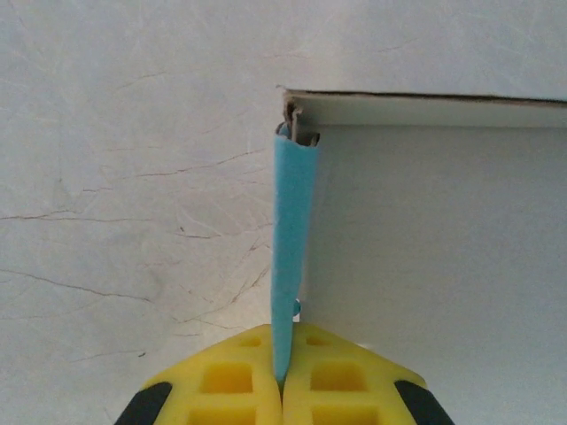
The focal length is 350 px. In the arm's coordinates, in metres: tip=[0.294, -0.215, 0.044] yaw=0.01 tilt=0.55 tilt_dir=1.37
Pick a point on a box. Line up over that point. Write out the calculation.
Box: at (434, 265)
Going straight down, the gripper lands at: (271, 322)
Gap right in the picture: about 0.059 m
Gap up in the picture: about 0.019 m
Picture right, in the arm's axes = (cos(yaw), sin(yaw)) = (cos(0.01), sin(0.01)) = (1.000, 0.010)
Picture up, in the arm's axes = (-sin(yaw), cos(yaw)) = (-0.010, 1.000)
Move = gap right * picture right + gap up * picture up = 0.059 * (1.000, 0.010) + 0.019 * (-0.010, 1.000) = (0.059, 0.020) m
Goal = tip + move = (0.294, -0.215) + (0.059, 0.020) = (0.353, -0.195) m
Distance to move = sqrt(0.059^2 + 0.020^2) = 0.062 m
Lined up already (within 0.02 m)? 0.062 >= 0.02, so no
